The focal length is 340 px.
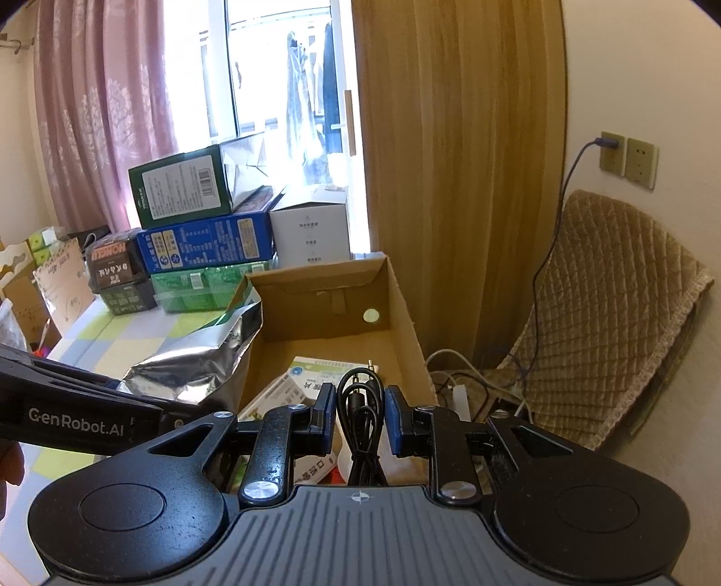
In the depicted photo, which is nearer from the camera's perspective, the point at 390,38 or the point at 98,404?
the point at 98,404

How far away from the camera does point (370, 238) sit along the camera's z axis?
0.76m

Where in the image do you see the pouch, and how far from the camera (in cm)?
[198, 365], 14.8 cm

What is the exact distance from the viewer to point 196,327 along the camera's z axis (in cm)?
59.3

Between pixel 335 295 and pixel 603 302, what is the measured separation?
0.51m

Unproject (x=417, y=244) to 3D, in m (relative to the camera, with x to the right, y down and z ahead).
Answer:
(0.136, -0.160, 0.783)

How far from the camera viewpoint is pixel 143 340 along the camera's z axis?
1.871ft

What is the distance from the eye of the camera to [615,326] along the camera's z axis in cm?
48.8

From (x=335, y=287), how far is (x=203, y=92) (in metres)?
1.53

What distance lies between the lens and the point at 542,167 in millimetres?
678

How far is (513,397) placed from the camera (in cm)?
75.7

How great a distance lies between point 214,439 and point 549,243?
0.93m

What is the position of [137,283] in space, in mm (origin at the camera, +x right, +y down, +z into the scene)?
(-470, -60, 602)

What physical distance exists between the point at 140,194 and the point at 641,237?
35.05 inches

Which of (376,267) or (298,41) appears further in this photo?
(298,41)

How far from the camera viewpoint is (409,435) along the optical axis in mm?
92

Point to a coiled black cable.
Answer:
(361, 406)

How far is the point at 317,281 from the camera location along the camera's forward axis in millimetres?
475

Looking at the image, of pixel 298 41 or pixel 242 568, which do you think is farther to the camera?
pixel 298 41
